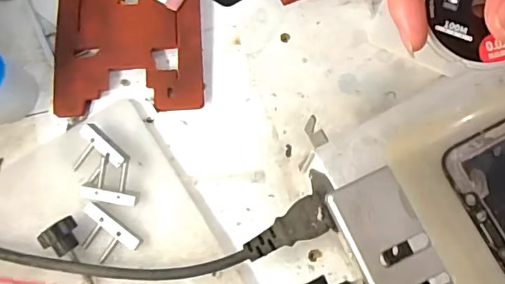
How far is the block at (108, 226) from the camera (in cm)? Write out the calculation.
Edges: (84, 204), (138, 247)
True size: about 4.5 cm
Apparent size = sqrt((138 - 84)^2 + (247 - 204)^2) = 69 px
Focal length: about 480 px
Distance = focal length * true size / apparent size = 480 * 4.5 / 69 = 31.3 cm
